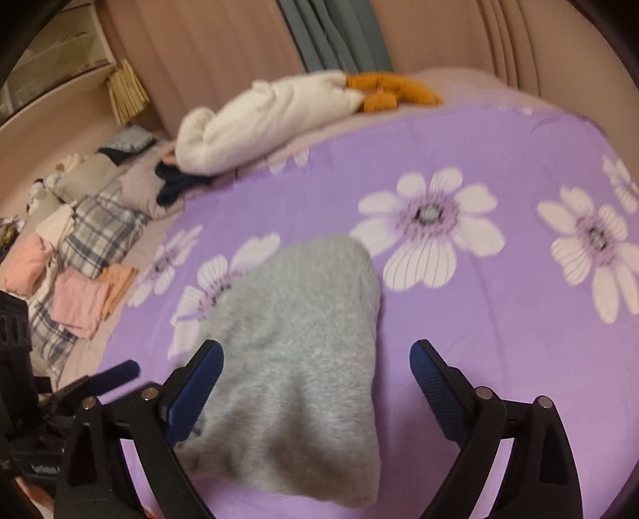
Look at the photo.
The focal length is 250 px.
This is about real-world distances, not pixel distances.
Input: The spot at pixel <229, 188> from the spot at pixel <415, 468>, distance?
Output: Roughly 28.4 inches in a straight line.
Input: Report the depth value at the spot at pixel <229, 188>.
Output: The spot at pixel <229, 188> sits about 25.2 inches away.
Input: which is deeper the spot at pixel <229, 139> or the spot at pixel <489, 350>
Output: The spot at pixel <229, 139> sits farther back.
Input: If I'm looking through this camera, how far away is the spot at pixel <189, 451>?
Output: Roughly 5.7 inches from the viewpoint.
